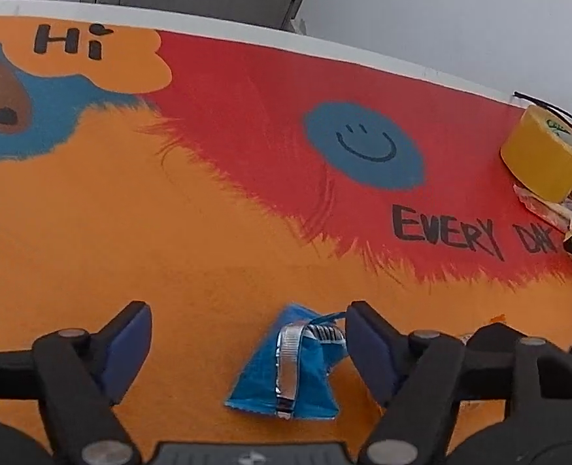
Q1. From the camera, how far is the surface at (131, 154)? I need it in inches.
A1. Approximately 9.5in.

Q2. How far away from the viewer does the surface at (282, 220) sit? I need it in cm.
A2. Somewhere near 25.2cm.

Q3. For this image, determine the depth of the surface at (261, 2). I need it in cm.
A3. I'd estimate 173.6cm.

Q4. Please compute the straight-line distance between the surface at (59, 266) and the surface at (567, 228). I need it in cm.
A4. 37.3cm

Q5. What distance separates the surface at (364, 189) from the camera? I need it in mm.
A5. Close to 292mm.

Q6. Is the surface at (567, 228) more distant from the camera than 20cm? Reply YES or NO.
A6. YES

